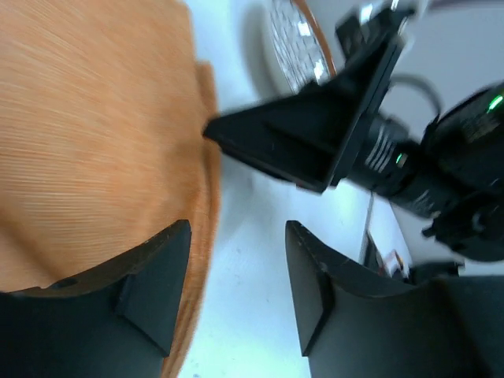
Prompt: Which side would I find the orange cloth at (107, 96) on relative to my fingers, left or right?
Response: Confirmed: left.

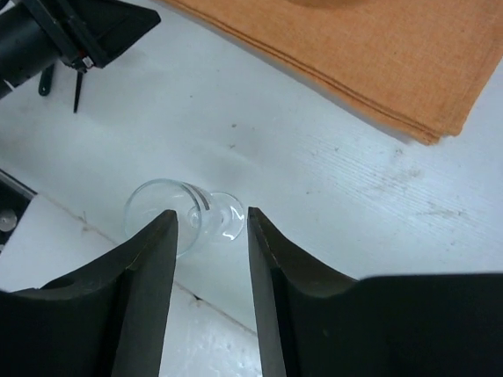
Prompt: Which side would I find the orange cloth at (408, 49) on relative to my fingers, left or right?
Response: Confirmed: right.

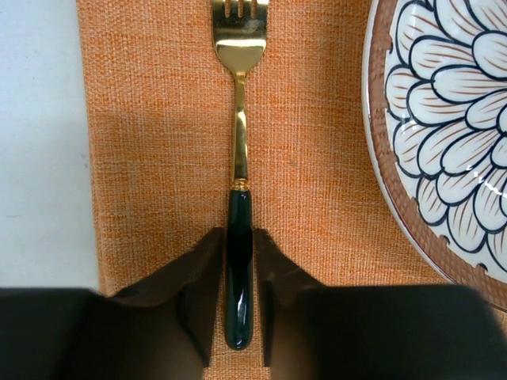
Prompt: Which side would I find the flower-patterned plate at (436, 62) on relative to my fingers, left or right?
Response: Confirmed: right.

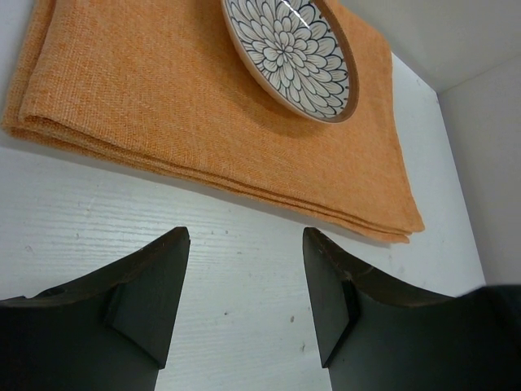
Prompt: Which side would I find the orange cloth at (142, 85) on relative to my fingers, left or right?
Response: Confirmed: left.

